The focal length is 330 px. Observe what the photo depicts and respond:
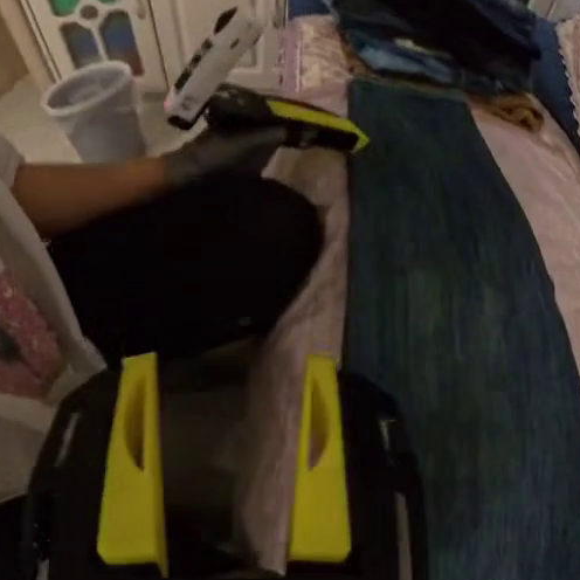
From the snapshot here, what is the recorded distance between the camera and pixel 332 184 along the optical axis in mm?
507

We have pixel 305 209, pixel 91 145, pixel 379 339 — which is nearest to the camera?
pixel 379 339

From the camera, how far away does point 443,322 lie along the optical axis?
0.39m

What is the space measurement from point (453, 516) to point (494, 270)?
33.0cm

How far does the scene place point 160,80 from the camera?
1.63 meters

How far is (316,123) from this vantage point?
44.3cm

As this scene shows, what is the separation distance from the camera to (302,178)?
0.53m

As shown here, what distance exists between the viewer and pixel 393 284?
16.13 inches

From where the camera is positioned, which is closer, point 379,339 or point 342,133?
point 379,339

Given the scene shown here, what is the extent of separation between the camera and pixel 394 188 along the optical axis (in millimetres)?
491

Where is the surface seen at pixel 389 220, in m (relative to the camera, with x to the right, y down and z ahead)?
(0.141, -0.100, 0.459)

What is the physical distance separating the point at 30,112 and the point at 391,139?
252.8cm

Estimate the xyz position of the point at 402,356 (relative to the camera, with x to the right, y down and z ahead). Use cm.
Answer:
(13.3, 7.2, 37.0)

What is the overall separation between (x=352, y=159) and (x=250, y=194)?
203 millimetres

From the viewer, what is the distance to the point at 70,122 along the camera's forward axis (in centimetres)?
119.2

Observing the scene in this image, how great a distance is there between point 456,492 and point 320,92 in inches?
29.28

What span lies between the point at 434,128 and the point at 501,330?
41.6 centimetres

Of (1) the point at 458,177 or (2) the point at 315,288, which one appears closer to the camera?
(2) the point at 315,288

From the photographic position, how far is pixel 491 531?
0.28 meters

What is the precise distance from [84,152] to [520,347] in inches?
71.45

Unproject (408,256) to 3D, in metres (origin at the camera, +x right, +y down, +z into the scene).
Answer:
(0.158, -0.048, 0.431)

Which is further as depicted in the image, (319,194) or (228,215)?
(319,194)

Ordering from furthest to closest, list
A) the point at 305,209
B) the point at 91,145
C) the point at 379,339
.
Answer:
the point at 91,145 → the point at 305,209 → the point at 379,339
